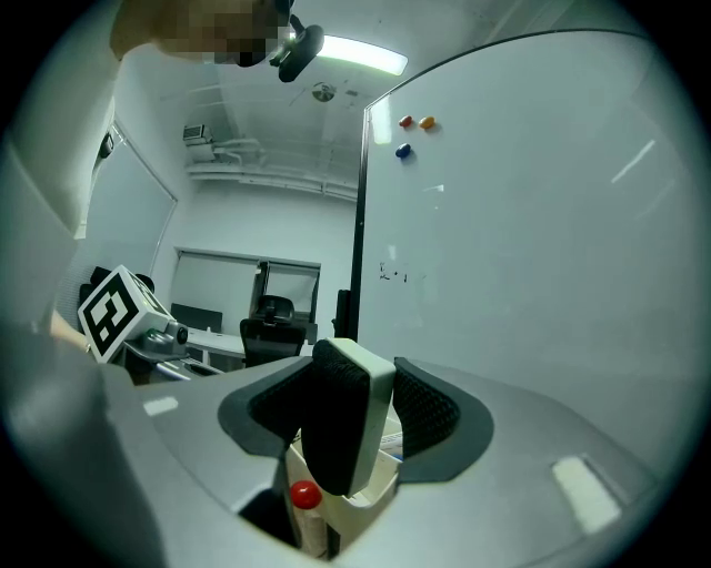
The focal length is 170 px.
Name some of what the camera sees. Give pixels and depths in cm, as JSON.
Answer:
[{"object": "eraser", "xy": [349, 427], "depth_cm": 7.1}]

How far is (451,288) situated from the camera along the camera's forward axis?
160 mm

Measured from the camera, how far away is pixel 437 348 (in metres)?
0.16

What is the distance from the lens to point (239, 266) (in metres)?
1.97

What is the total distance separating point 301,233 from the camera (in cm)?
218.3

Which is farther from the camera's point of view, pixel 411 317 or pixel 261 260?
pixel 261 260

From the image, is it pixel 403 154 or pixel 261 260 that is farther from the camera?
pixel 261 260

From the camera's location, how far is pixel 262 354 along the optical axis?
117.2 cm

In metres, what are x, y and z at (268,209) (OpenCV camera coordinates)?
(-1.225, -0.997, 2.100)

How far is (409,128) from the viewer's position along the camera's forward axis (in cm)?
24.8

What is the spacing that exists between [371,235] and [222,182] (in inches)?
119.34

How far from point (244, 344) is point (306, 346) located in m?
0.71

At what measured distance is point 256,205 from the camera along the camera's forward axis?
6.762 ft

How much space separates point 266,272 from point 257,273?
121 mm

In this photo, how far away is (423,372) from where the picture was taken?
0.07 metres

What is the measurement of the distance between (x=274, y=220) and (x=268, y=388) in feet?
8.13

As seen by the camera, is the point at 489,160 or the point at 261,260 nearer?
the point at 489,160

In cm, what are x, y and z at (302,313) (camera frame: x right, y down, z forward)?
(-72.8, 46.2, 222.8)
